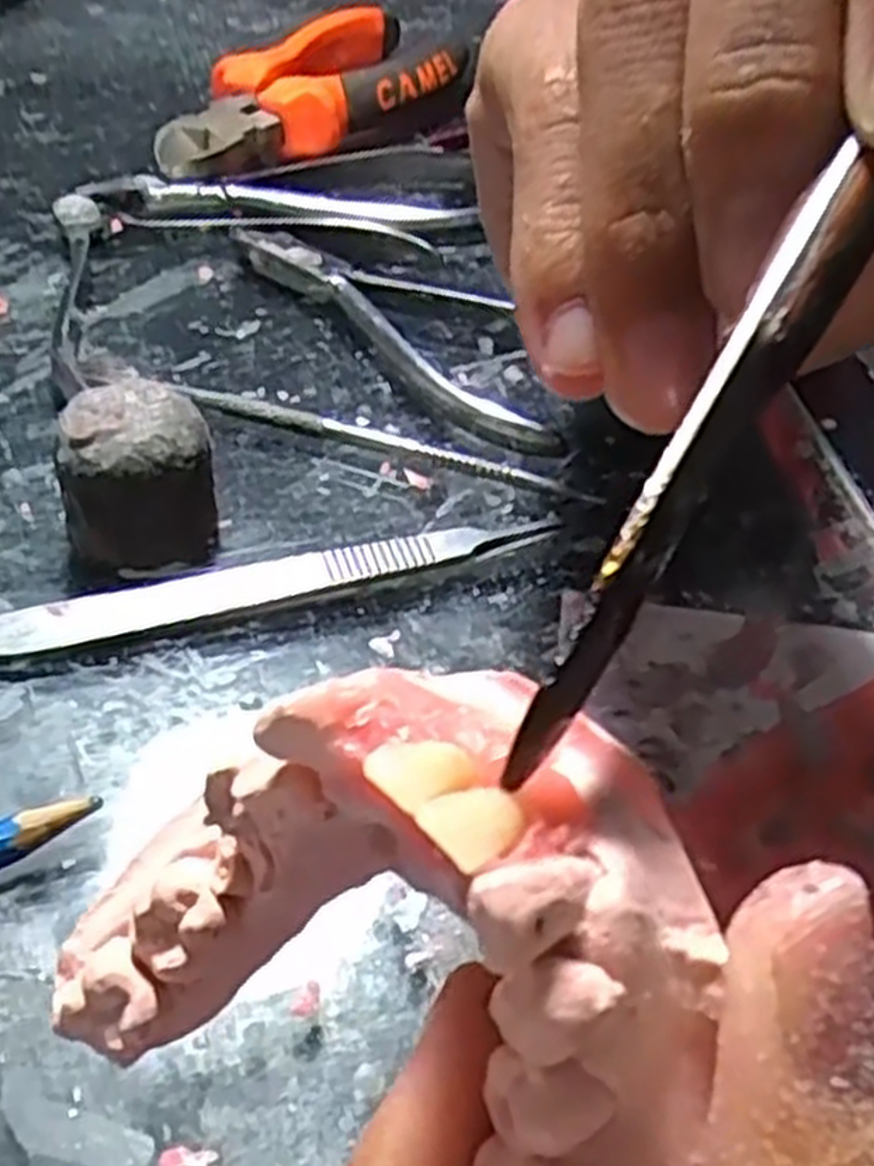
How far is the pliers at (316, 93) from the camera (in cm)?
37.3
